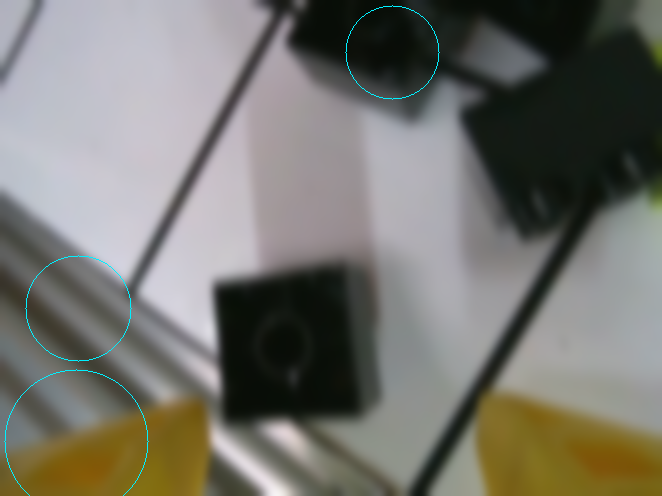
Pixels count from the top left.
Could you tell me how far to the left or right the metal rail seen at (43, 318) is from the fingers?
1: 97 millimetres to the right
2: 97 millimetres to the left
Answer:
2
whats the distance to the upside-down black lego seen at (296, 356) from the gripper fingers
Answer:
16 millimetres
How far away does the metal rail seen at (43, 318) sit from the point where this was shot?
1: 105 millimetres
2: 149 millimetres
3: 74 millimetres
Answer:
2
